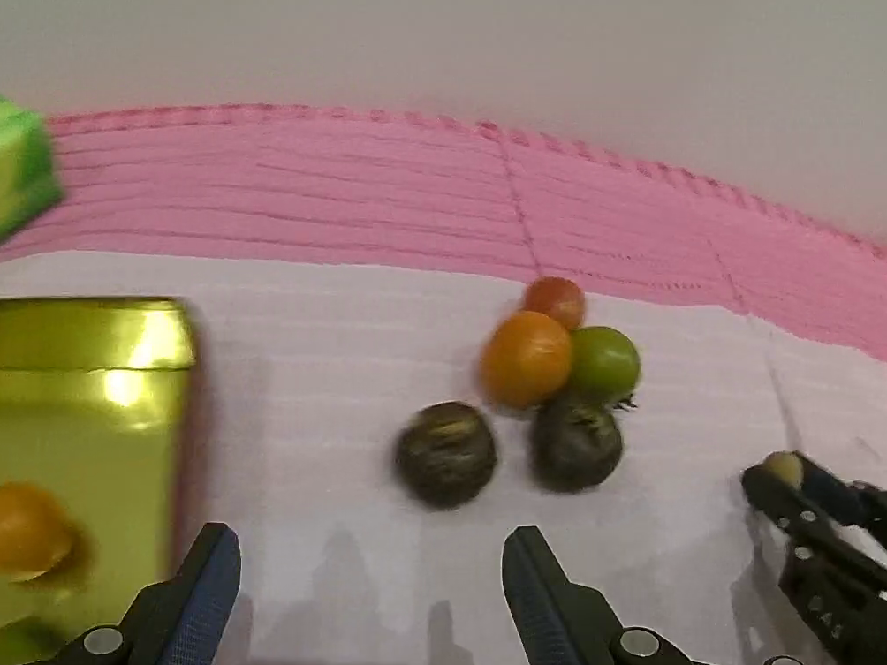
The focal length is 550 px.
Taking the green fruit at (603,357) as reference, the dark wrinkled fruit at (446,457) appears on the left side in the photo.
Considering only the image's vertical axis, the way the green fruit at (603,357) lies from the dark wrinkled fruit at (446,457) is up.
